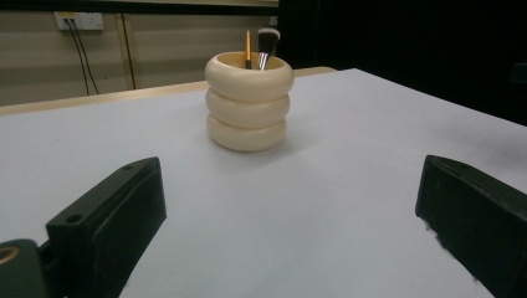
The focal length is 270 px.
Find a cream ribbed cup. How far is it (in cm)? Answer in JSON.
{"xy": [247, 96], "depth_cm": 28.2}
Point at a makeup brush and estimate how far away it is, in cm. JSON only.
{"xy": [267, 34], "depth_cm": 32.4}
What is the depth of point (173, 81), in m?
1.579
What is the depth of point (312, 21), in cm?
143.9
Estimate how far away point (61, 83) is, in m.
1.233
